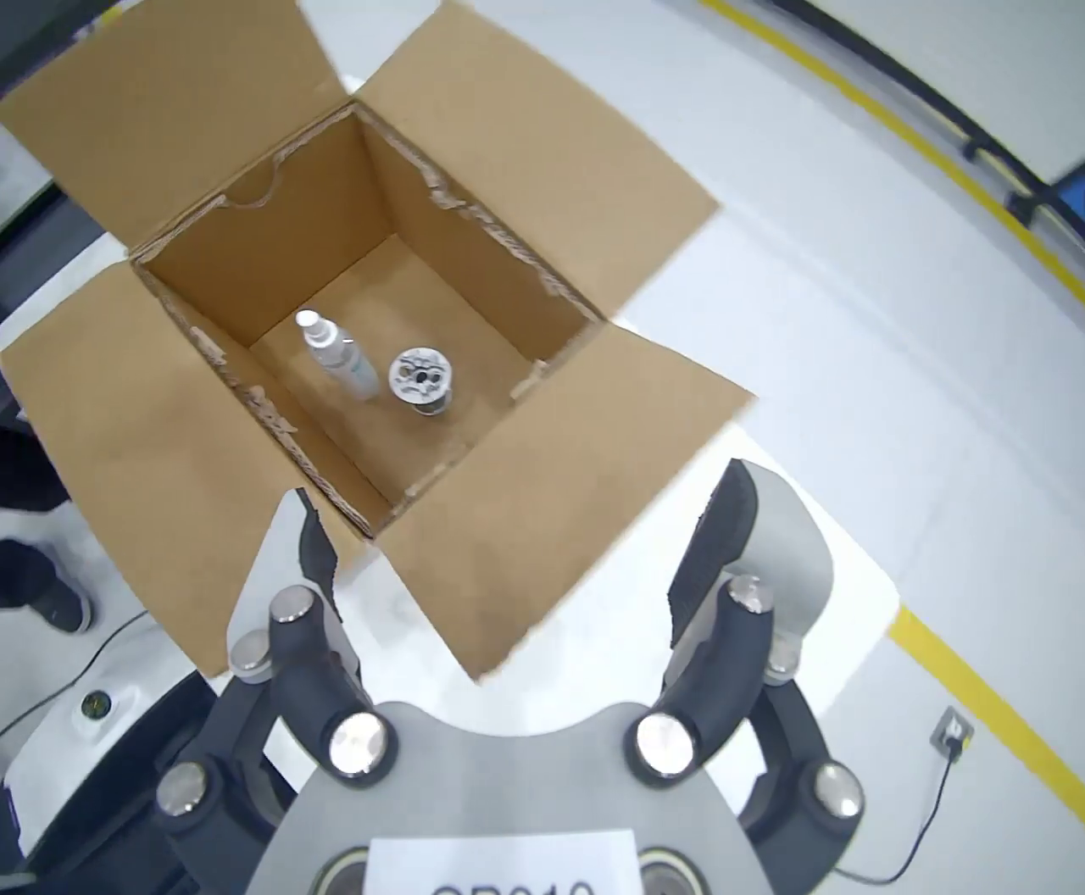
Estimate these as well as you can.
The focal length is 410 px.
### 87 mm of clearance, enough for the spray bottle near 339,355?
yes

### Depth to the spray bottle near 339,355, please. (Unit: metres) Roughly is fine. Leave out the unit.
0.35

